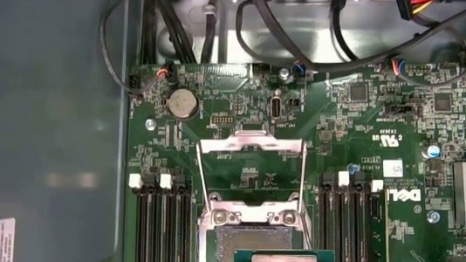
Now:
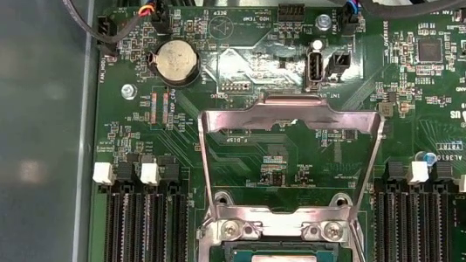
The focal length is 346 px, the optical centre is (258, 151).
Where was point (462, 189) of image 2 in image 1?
[372, 190]
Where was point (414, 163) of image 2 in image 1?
[340, 173]
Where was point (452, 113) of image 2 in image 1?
[373, 136]
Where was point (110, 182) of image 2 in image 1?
[139, 187]
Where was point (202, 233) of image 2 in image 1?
[201, 220]
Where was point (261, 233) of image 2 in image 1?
[240, 220]
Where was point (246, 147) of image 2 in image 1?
[230, 162]
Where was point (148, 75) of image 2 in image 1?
[163, 112]
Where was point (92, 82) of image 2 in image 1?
[125, 118]
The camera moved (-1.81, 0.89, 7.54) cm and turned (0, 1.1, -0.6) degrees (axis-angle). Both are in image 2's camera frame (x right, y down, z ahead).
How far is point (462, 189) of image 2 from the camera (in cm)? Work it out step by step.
In image 1: (372, 190)
Lens distortion: small
Without the rotation = (372, 190) rotated by (0, -1.1, 0.6) degrees = (364, 191)
Parallax in x = 364 - 462 = -98 px
Pixels from centre = 364 - 258 = 106 px
Depth = (focal length * move right - pixels from centre * move ahead) / parallax = (346 * (-1.81) - 106 * 7.54) / (-98) = (-626.26 - 799.24) / (-98) = -1425.5 / (-98) = 14.5 cm
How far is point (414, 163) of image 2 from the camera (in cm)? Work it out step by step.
In image 1: (340, 173)
Lens distortion: small
Without the rotation = (340, 173) rotated by (0, -1.1, 0.6) degrees = (333, 174)
Parallax in x = 333 - 414 = -81 px
Pixels from centre = 333 - 258 = 75 px
Depth = (focal length * move right - pixels from centre * move ahead) / parallax = (346 * (-1.81) - 75 * 7.54) / (-81) = (-626.26 - 565.5) / (-81) = -1191.76 / (-81) = 14.7 cm
